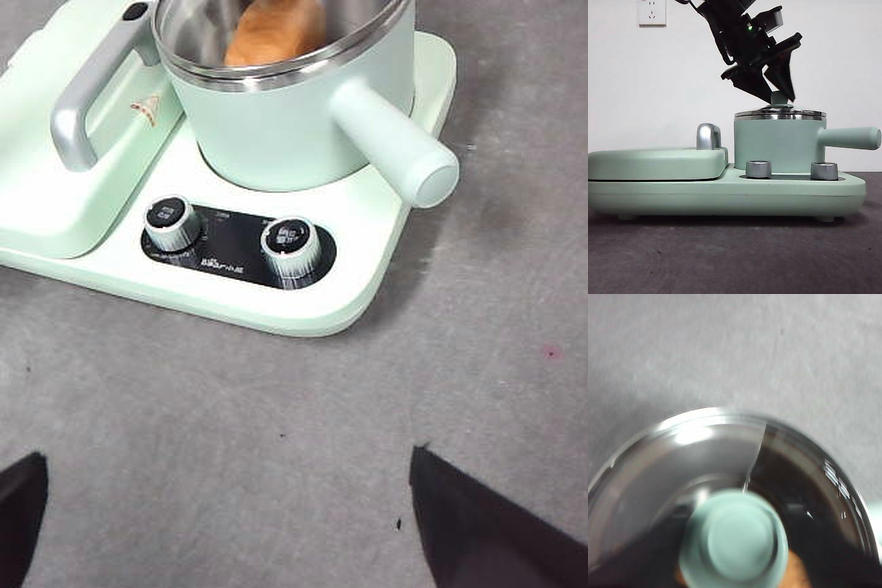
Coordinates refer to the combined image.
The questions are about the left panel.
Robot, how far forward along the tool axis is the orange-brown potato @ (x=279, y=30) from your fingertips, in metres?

Something like 0.288 m.

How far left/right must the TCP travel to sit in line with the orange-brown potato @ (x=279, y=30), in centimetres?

My estimate is 2.9 cm right.

